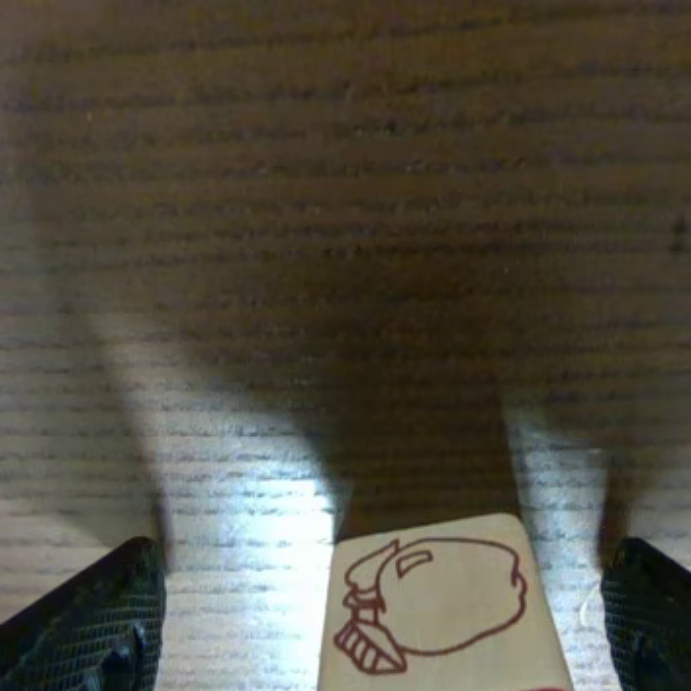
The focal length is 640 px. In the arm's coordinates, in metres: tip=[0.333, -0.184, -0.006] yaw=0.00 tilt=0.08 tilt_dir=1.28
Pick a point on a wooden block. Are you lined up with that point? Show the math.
Wooden block: at (439, 625)
Where the gripper would land: (374, 577)
Gap right in the picture ~ 0.008 m
Gap up in the picture ~ 0.007 m, ignoring height (the point only appears below the landing spot because of the viewpoint)
Picture right, in the arm's axes = (cos(yaw), sin(yaw)) = (cos(0.00), sin(0.00)) = (1.000, 0.000)
Picture up, in the arm's axes = (-sin(yaw), cos(yaw)) = (0.000, 1.000)
Move = gap right * picture right + gap up * picture up = 0.008 * (1.000, 0.000) + 0.007 * (0.000, 1.000) = (0.008, 0.007) m
Target = tip + move = (0.333, -0.184) + (0.008, 0.007) = (0.341, -0.177) m
Length of the move = sqrt(0.008**2 + 0.007**2) = 0.011 m
Lined up (within 0.02 m)? 0.011 < 0.02, so yes
